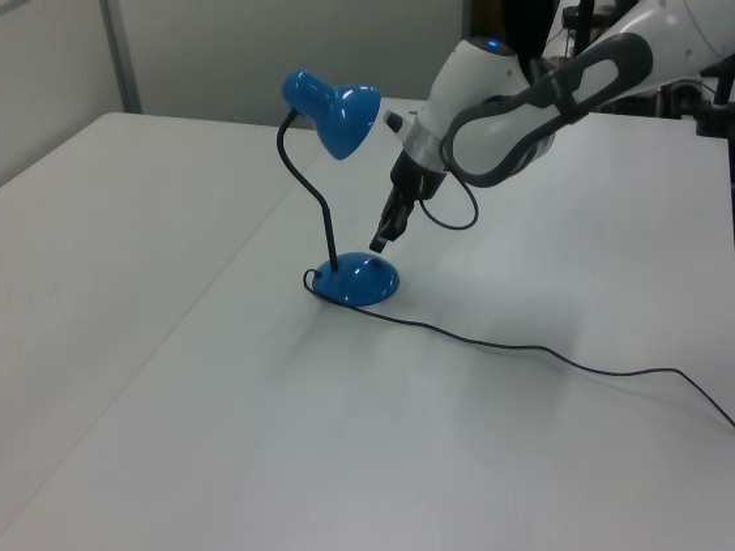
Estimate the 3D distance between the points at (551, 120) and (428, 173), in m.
0.239
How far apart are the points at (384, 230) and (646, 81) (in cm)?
42.2
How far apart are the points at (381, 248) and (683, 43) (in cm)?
51.9
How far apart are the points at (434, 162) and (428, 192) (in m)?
0.057
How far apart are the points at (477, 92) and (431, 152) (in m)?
0.103
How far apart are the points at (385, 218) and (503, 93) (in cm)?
26.1
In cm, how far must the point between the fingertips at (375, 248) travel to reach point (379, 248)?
1.9
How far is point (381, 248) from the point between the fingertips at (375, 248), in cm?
2.1
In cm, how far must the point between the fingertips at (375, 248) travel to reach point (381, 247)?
2.2
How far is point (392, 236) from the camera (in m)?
1.206
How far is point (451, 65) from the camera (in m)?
1.046
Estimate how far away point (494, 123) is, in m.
0.953
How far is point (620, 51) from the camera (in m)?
0.873
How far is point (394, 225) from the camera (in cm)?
116.1
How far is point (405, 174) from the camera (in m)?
1.142
